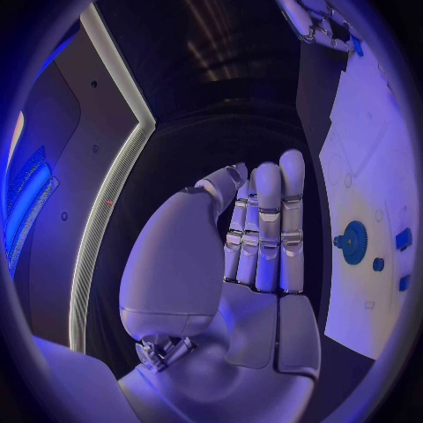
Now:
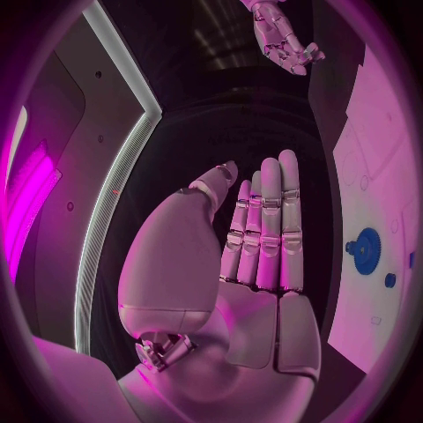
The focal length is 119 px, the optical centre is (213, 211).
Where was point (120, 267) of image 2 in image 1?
[115, 278]
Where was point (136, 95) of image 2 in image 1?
[130, 106]
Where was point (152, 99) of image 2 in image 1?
[146, 110]
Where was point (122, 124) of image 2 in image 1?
[116, 135]
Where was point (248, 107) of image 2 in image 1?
[240, 117]
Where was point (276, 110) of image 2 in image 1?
[266, 119]
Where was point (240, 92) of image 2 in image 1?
[231, 103]
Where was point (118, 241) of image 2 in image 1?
[113, 251]
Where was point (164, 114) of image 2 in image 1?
[158, 125]
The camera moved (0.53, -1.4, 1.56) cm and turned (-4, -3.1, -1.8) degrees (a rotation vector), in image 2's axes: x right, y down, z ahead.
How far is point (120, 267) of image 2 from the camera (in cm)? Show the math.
In image 1: (115, 278)
Lens distortion: too large to triangulate
Depth by eye ≈ 78.3 cm
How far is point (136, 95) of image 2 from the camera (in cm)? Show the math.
In image 1: (130, 106)
Lens distortion: too large to triangulate
Depth by eye ≈ 105.3 cm
